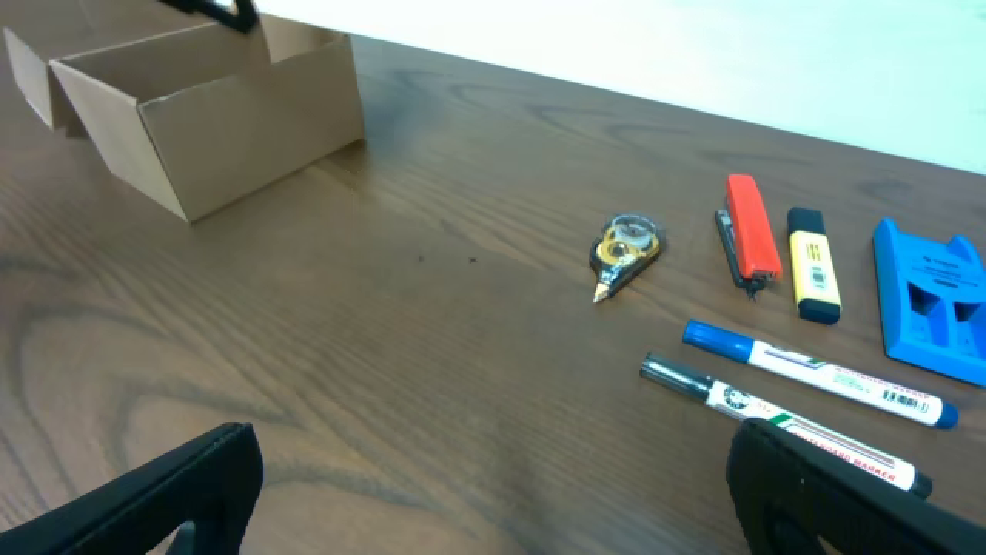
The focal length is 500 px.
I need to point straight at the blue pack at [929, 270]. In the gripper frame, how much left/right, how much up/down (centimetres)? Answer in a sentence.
Aligning the claw with the blue pack at [929, 270] in gripper coordinates takes 28.6 cm to the right and 6.0 cm down.
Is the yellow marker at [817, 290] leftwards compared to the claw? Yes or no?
no
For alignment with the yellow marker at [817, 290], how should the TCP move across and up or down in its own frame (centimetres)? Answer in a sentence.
To line the gripper up with the yellow marker at [817, 290] in its own frame, it should move 21.5 cm to the right and 7.3 cm down.
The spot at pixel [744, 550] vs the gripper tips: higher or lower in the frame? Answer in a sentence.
The spot at pixel [744, 550] is lower in the frame.
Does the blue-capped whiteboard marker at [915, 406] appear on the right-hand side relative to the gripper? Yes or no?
yes
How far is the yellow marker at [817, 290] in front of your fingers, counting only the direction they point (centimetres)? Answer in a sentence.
Projected onto the approach axis, the distance from the fingertips to the yellow marker at [817, 290] comes to 22.2 cm.
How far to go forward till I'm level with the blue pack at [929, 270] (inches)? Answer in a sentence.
The forward offset of the blue pack at [929, 270] from the gripper's fingertips along the gripper's pointing direction is 8.9 in.
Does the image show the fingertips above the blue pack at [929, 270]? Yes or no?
No.
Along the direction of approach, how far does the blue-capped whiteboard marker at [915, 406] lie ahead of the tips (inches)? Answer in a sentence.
The gripper's remaining advance to be level with the blue-capped whiteboard marker at [915, 406] is 5.5 in.
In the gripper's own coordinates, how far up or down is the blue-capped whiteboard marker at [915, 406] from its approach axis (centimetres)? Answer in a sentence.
For the arm to point straight at the blue-capped whiteboard marker at [915, 406], its up/down shift in the gripper frame is 10.1 cm down.
